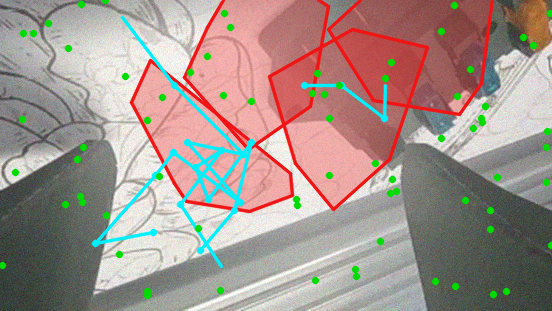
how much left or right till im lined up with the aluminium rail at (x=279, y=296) 1.3 centimeters right
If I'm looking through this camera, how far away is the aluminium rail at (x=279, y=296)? around 26.7 centimeters
